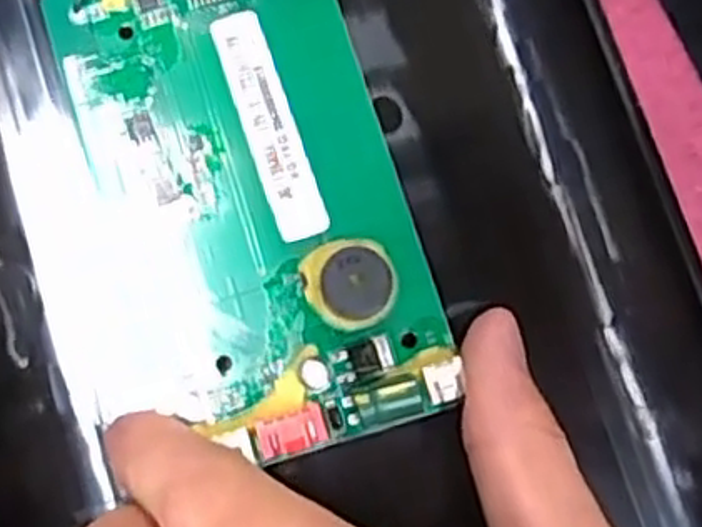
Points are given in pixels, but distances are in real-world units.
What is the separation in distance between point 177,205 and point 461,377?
0.214 feet

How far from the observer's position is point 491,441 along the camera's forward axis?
0.188 m

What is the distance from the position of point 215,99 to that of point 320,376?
0.061 m

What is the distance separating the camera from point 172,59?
0.682 ft

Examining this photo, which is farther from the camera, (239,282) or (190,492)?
(239,282)

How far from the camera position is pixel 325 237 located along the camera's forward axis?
8.05 inches

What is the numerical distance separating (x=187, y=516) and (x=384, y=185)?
8.0 cm

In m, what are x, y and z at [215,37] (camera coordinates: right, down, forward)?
(-0.028, -0.047, 0.209)

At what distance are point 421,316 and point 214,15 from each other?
7.6 cm

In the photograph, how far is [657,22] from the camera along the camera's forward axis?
22.7cm

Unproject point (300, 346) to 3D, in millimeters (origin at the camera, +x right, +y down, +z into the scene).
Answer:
(-10, 16, 201)

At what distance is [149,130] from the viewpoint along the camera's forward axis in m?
0.204

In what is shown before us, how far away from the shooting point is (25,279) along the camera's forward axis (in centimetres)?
20.6

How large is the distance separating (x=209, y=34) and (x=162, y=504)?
0.097m

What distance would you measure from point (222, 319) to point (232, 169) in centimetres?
3.1

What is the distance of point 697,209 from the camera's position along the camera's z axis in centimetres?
22.2

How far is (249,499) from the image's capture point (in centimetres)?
15.9

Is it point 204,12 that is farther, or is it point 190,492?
point 204,12

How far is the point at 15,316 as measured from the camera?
20.5 centimetres

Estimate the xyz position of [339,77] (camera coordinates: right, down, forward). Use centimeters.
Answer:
(-0.3, -3.9, 21.3)

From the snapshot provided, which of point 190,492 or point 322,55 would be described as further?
point 322,55
